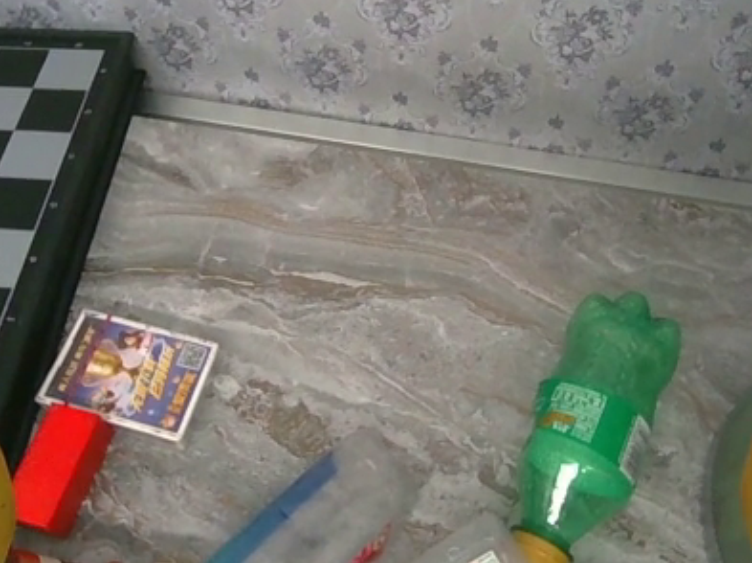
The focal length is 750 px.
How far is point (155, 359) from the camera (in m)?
0.43
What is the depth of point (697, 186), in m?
0.54
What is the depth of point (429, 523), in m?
0.40
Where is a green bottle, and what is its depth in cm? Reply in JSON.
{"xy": [594, 408], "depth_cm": 37.6}
